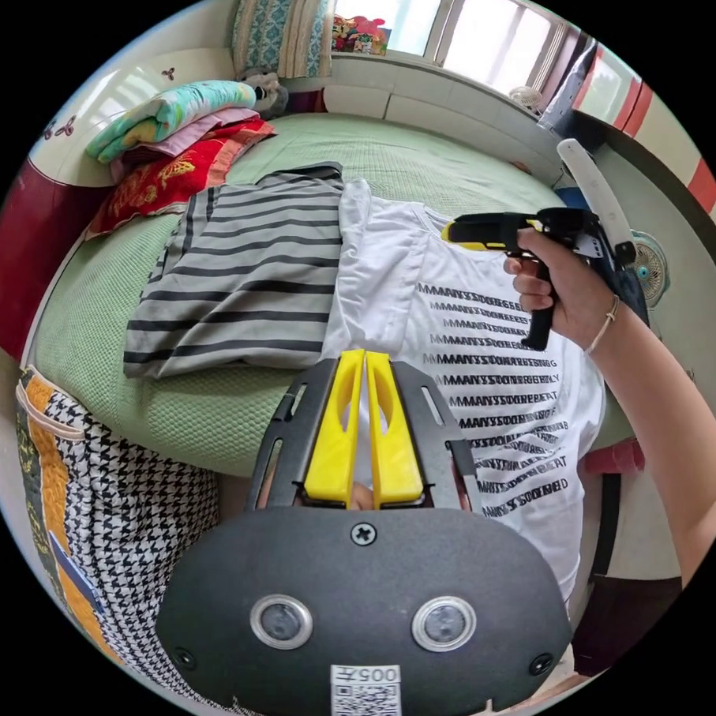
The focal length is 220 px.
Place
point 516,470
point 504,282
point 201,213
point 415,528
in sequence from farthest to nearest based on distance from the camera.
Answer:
point 504,282 → point 201,213 → point 516,470 → point 415,528

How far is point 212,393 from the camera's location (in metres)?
0.218

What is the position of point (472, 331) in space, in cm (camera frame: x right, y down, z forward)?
(15.6, -3.8, 27.8)

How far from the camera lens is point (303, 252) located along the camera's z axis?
0.828 feet

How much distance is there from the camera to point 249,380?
0.228 meters

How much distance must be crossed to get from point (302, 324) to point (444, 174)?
2.166ft

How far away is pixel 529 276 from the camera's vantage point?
0.166 m

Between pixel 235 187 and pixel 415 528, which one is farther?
pixel 235 187

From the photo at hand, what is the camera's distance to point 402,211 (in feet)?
1.124

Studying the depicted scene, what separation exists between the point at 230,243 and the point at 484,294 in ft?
1.245

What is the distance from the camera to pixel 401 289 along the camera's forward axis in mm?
283

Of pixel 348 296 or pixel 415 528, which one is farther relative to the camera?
pixel 348 296

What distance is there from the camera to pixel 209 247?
0.237 meters

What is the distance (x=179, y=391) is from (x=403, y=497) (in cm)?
27.1

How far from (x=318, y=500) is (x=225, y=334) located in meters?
0.215

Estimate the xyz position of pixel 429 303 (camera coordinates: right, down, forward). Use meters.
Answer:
(0.096, -0.074, 0.287)

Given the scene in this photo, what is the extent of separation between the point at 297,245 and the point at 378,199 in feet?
0.677

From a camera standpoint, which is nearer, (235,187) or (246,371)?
(246,371)

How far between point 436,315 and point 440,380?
8.9 centimetres

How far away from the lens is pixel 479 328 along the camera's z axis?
28.1 centimetres

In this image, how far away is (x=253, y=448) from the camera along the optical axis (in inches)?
8.49

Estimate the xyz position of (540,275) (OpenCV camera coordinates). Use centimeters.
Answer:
(17.2, -8.1, 15.9)

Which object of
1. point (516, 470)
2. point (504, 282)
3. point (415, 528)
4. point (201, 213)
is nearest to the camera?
point (415, 528)
